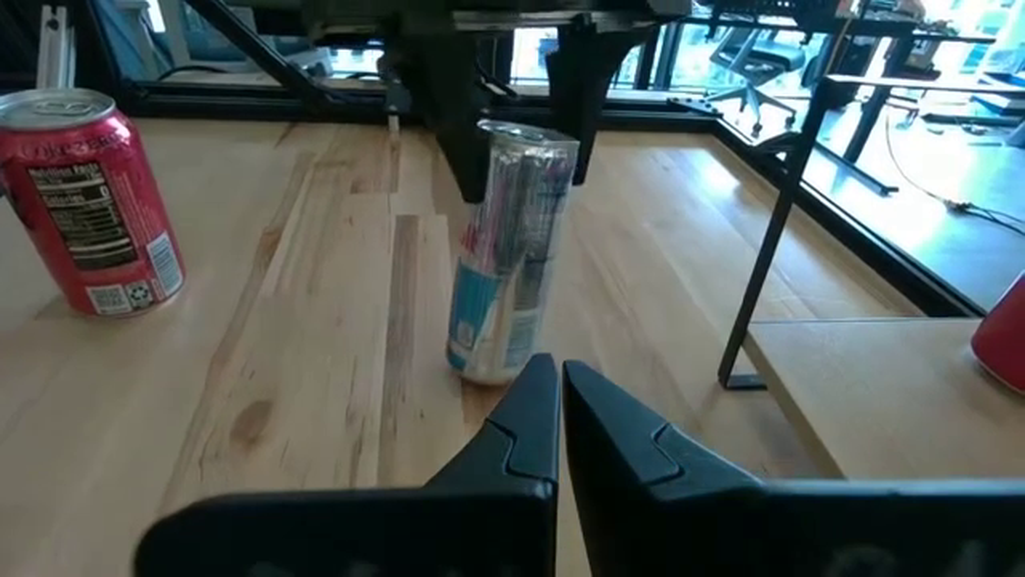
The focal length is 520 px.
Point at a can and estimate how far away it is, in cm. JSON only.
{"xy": [80, 183], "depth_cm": 26.4}
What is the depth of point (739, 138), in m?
0.653
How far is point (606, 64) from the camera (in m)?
0.253
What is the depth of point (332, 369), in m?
0.305
